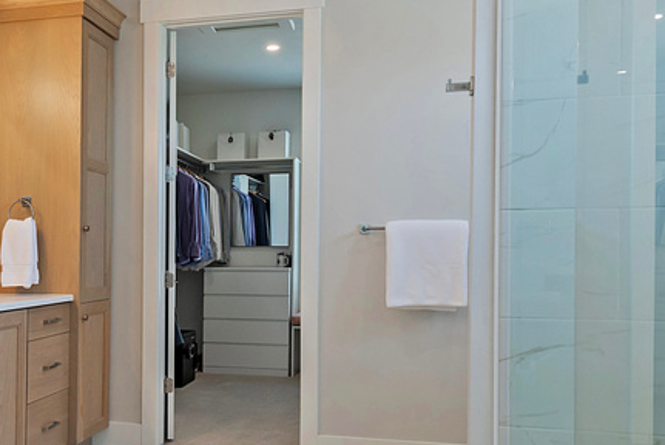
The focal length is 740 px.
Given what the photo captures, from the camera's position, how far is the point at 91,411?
3.53 m

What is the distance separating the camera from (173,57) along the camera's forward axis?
398cm

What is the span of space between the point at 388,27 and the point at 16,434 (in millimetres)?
2540

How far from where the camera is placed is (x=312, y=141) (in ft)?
12.2

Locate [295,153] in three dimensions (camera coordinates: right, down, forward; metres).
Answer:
(-0.38, -0.62, 6.83)

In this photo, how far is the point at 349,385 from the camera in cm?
364

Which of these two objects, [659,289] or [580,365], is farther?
[580,365]

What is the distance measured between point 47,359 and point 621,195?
2.65 m

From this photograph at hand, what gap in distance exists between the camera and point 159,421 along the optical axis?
3736 mm

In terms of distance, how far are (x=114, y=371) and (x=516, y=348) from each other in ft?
8.34

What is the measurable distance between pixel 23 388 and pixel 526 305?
2104 mm

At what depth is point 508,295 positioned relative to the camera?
192cm

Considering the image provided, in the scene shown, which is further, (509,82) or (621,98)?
(509,82)

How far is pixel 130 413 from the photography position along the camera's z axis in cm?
375

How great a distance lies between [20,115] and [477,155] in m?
2.36

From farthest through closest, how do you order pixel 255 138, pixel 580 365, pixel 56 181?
1. pixel 255 138
2. pixel 56 181
3. pixel 580 365

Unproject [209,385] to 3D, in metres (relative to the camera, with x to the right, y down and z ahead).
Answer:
(-0.98, 1.27, 5.63)

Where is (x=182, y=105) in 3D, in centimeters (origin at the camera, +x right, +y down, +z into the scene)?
(-142, -108, 680)

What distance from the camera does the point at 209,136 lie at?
22.2ft

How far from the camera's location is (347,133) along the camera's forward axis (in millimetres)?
3715

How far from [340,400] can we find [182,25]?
2.11 metres

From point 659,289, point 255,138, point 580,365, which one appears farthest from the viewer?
point 255,138
